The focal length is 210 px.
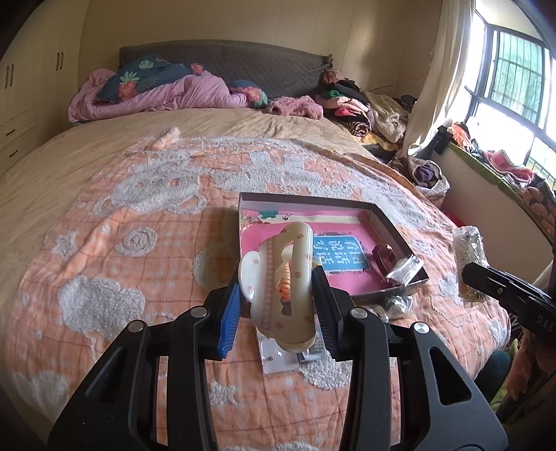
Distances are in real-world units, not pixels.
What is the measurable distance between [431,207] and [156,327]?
0.78 meters

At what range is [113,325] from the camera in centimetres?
18.0

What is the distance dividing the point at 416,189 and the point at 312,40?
1999 mm

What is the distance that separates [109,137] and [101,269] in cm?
79.0

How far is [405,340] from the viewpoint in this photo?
62 millimetres

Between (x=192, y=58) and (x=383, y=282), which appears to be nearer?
(x=383, y=282)

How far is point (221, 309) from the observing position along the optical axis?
0.08 m

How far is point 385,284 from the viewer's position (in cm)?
31.4

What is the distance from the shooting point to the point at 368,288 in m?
0.30

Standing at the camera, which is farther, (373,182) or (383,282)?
(373,182)

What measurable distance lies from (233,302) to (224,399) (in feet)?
0.55

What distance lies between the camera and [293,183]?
54.7 cm

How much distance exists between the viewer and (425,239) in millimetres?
457

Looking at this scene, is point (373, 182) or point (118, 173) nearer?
point (118, 173)

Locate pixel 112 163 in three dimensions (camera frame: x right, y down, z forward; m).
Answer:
(-0.491, -0.172, 0.479)

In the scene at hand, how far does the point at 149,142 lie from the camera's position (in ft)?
1.95

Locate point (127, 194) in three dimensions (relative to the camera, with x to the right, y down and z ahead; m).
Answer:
(-0.327, -0.058, 0.383)
